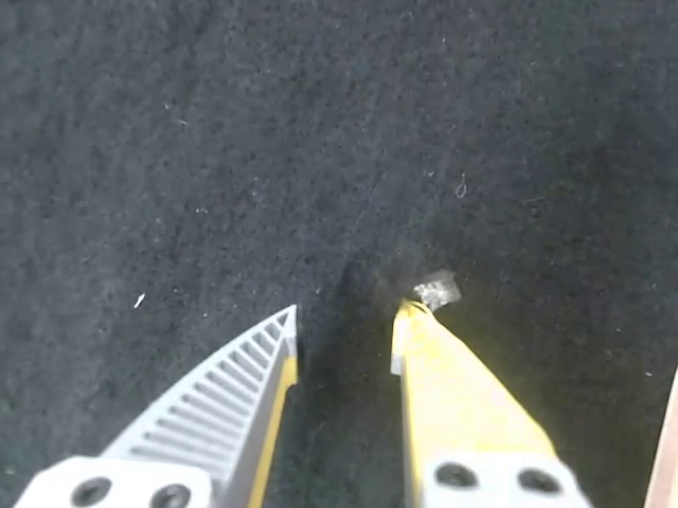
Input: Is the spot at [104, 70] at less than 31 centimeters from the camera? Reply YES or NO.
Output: YES
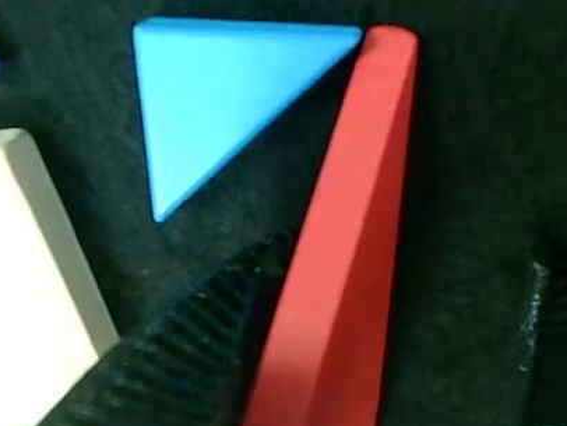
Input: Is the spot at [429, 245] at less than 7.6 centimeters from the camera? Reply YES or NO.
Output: NO
